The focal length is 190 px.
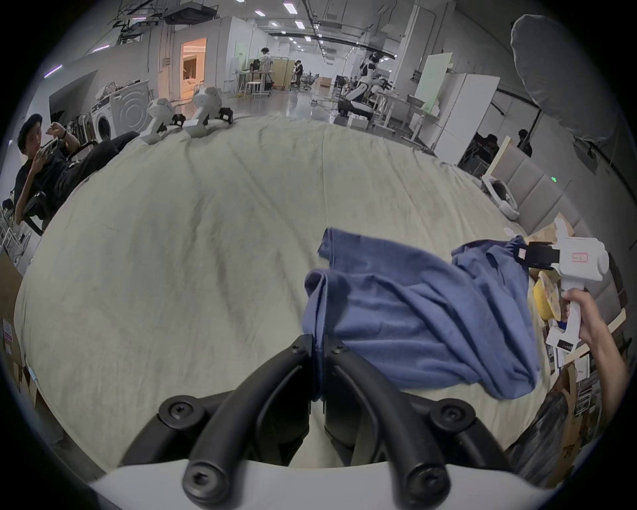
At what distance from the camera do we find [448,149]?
2242 millimetres

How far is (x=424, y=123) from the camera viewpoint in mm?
2915

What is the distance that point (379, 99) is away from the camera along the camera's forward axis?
294.5 cm

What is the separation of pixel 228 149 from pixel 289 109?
12.259 ft

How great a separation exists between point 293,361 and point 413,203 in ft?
0.98

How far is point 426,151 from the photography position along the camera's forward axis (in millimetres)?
2723

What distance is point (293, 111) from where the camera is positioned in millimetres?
2803

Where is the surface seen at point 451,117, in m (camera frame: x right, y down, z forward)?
(2.225, -2.323, 2.046)

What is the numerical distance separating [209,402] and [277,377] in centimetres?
3.0

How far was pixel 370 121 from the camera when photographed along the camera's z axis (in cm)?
281.7

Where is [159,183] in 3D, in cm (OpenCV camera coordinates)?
(-24.6, -11.3, 21.0)

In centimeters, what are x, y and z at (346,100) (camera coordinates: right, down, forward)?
(53.4, -296.7, 278.3)

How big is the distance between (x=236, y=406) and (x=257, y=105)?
14.421ft

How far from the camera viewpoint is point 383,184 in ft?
0.95

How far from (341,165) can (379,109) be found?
4479mm

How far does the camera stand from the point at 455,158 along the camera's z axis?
2.06 metres

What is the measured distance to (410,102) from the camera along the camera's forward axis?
7.906 feet
